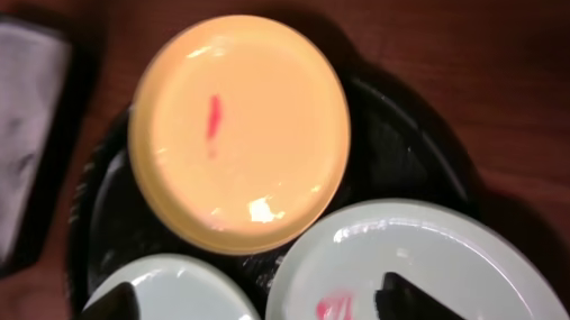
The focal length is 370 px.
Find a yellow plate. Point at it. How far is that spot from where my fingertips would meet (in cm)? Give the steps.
Where the fingertips would meet: at (247, 308), depth ≈ 9.5 cm
Yellow plate: at (241, 118), depth ≈ 29.8 cm
Forward = object depth - fingertip depth = 29.8 - 9.5 = 20.3 cm
Right of the fingertips ≈ -0.6 cm
Down from the fingertips ≈ -8.1 cm
Straight-line distance = √(forward² + right² + down²) = √(20.3² + (-0.6)² + (-8.1)²) = 21.9 cm
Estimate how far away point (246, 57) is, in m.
0.291
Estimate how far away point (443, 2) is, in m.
0.262
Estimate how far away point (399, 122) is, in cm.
25.6
